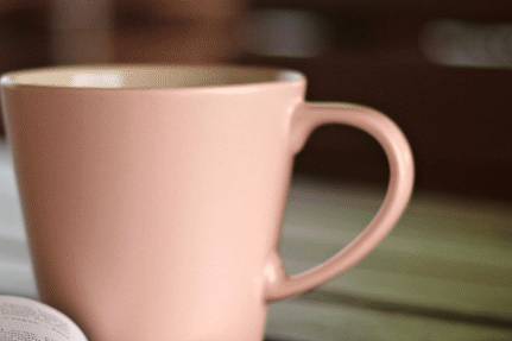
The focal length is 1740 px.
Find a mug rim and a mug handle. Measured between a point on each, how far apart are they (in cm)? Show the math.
Mug rim: at (181, 69), depth ≈ 57.8 cm
Mug handle: at (380, 216), depth ≈ 55.3 cm
Gap across the image ≈ 8.0 cm
Depth gap = 57.8 - 55.3 = 2.5 cm
Total distance = √(gap across the image² + depth gap²) = √(8.0² + 2.5²) = 8.4 cm
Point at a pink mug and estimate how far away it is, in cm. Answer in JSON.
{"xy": [172, 194], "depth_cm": 52.2}
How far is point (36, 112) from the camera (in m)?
0.52
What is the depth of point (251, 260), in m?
0.55
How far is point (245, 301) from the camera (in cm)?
55.2
